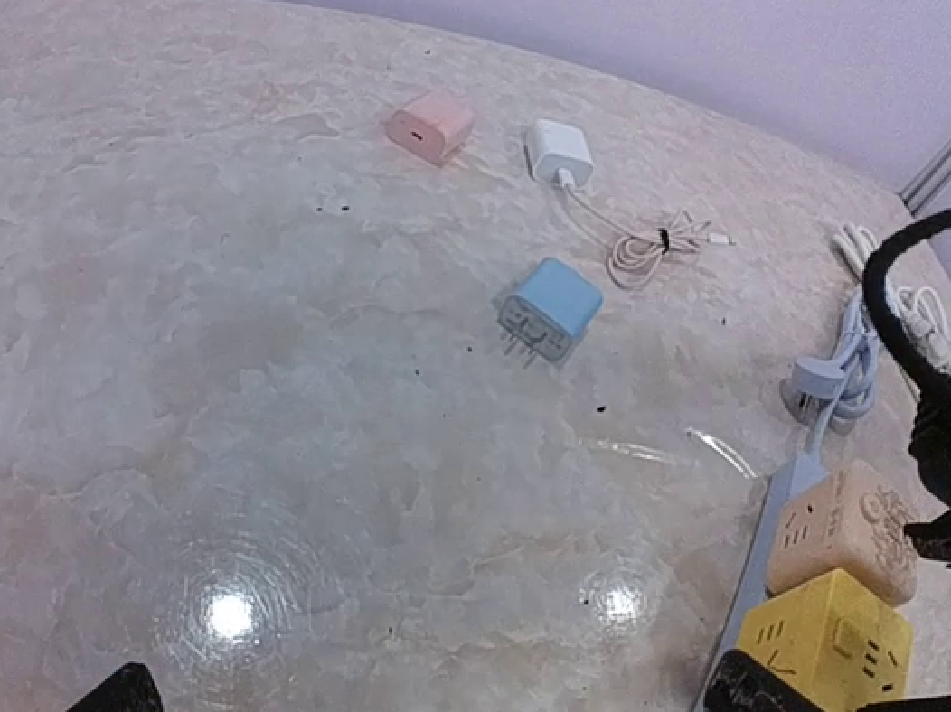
[request] If the pink charger were pushed sideways until it fit snugly against the yellow socket block located at [830, 637], which way would it travel in the photo, right or left?
[reply] right
[request] Which edge of the image, right or left, should be trimmed inward to remove the yellow socket block located at [830, 637] while keeping the pink charger?
[reply] right
[request] Would the yellow socket block located at [830, 637] take up less of the picture if it were relocated to the pink charger's position?
[reply] yes
